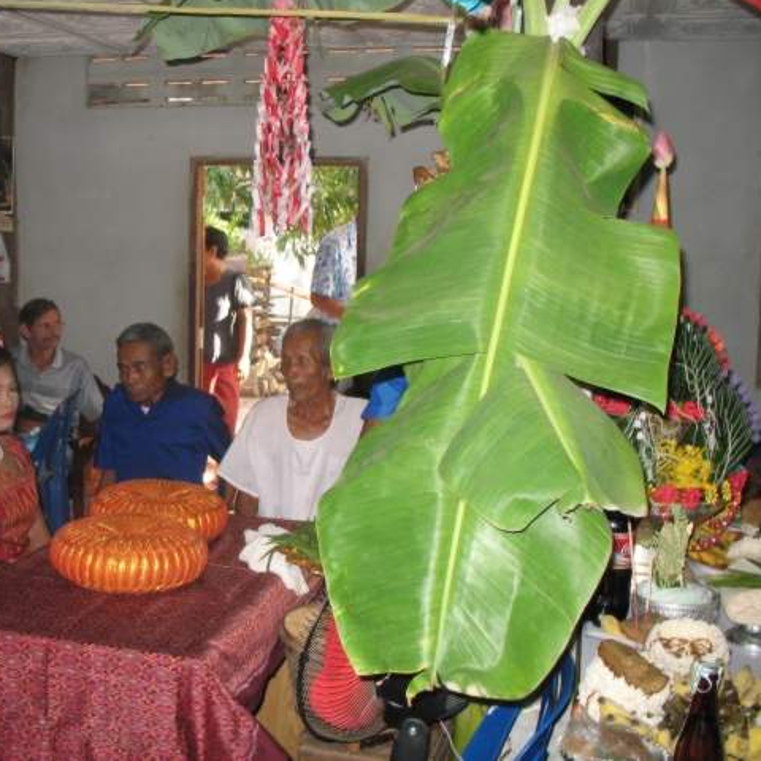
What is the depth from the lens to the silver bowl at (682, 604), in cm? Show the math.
Edges: (635, 595), (720, 604)
Physical span across the line of sight ≈ 20.8 cm
Apparent span = √((720 − 635)² + (604 − 595)²) = 85 px
Focal length ≈ 870 px
Depth = focal length × physical span ÷ apparent span = 870 × 20.8 ÷ 85 = 212.9 cm
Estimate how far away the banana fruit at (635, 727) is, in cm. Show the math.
Edges: (598, 706), (673, 742)
Physical span across the line of sight ≈ 15.7 cm
Apparent span = √((673 − 598)² + (742 − 706)²) = 83 px
Depth = focal length × physical span ÷ apparent span = 870 × 15.7 ÷ 83 = 164.6 cm
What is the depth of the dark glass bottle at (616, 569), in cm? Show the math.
Edges: (618, 511), (597, 622)
Physical span across the line of sight ≈ 27.9 cm
Apparent span = √((618 − 597)² + (622 − 511)²) = 113 px
Depth = focal length × physical span ÷ apparent span = 870 × 27.9 ÷ 113 = 214.8 cm
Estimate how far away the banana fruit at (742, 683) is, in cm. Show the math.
Edges: (746, 665), (743, 705)
Physical span across the line of sight ≈ 8.2 cm
Apparent span = √((746 − 743)² + (705 − 665)²) = 40 px
Depth = focal length × physical span ÷ apparent span = 870 × 8.2 ÷ 40 = 178.3 cm
